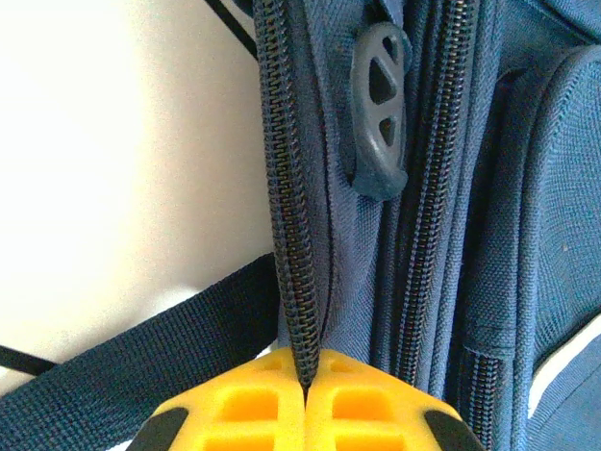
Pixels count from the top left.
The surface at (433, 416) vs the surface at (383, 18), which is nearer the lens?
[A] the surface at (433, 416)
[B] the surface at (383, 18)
A
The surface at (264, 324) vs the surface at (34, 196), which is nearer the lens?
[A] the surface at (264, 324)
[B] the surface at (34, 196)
B
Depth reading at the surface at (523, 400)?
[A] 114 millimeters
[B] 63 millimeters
A
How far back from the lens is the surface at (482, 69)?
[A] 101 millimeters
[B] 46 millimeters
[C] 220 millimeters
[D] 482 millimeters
A
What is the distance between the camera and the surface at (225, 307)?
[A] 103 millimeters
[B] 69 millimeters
A
